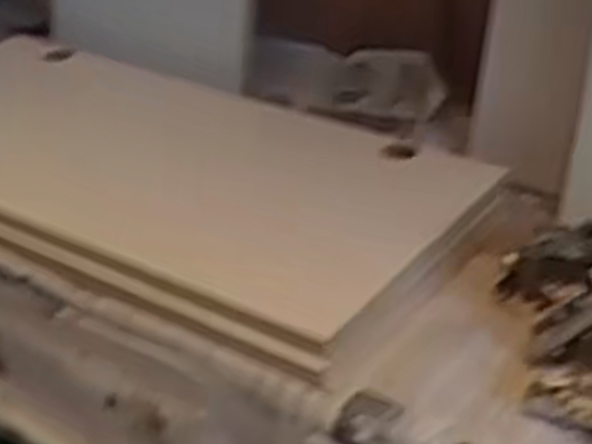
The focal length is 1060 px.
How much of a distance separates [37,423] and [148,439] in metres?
0.150

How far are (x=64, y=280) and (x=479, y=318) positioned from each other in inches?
13.38

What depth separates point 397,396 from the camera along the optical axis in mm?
747

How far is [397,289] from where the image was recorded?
82.4 cm

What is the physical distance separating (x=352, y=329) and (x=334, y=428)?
0.261 ft

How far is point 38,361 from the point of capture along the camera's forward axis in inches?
37.20

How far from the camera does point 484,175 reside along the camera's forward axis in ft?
3.146

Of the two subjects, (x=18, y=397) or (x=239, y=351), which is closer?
(x=239, y=351)

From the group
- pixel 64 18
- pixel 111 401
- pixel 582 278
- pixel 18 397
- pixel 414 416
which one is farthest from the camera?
pixel 64 18

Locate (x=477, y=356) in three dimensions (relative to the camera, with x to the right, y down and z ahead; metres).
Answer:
(0.134, 0.099, 0.790)

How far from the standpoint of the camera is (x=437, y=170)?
0.956m

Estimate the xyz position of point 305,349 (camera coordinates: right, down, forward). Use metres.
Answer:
(0.007, 0.091, 0.763)

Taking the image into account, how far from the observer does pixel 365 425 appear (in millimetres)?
729

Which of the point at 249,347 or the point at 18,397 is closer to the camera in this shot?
the point at 249,347

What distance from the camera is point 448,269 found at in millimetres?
842

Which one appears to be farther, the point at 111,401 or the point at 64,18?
the point at 64,18

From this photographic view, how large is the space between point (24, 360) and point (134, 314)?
0.169 metres

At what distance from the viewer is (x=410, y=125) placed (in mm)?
1054

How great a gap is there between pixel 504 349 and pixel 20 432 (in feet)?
1.566

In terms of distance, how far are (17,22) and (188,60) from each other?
0.273m

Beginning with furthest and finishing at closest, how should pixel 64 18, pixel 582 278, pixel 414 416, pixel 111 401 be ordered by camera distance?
pixel 64 18
pixel 111 401
pixel 582 278
pixel 414 416

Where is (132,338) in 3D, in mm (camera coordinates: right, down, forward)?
(-132, 94, 857)

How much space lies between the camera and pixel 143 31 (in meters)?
1.328
